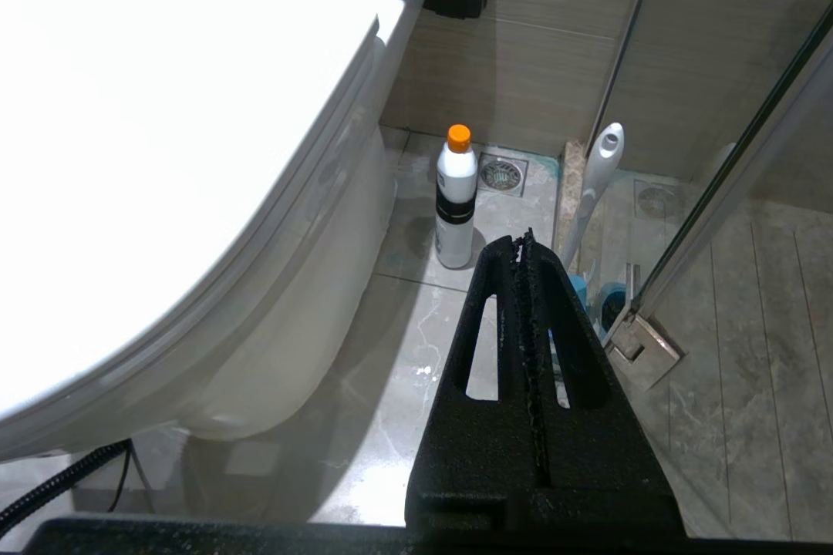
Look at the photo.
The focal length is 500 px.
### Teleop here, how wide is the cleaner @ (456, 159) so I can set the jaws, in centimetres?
5.6 cm

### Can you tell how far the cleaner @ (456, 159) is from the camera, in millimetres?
672 mm

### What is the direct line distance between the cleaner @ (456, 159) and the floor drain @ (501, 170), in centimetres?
31.3 cm

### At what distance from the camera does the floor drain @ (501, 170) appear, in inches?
38.2 in

